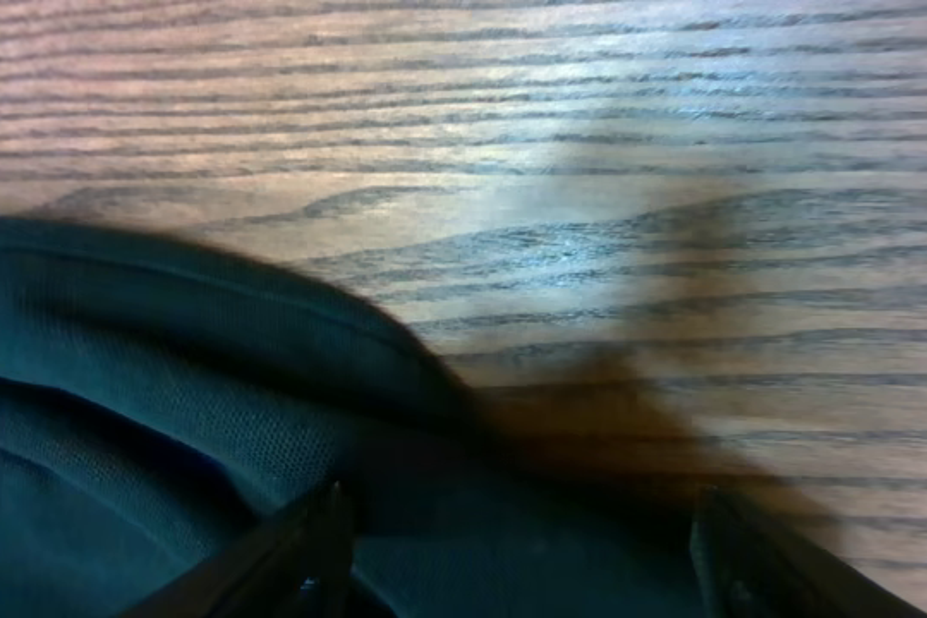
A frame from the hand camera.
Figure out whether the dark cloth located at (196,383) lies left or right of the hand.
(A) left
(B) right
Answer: A
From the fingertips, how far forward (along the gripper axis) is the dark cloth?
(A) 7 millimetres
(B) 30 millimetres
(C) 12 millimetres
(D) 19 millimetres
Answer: B
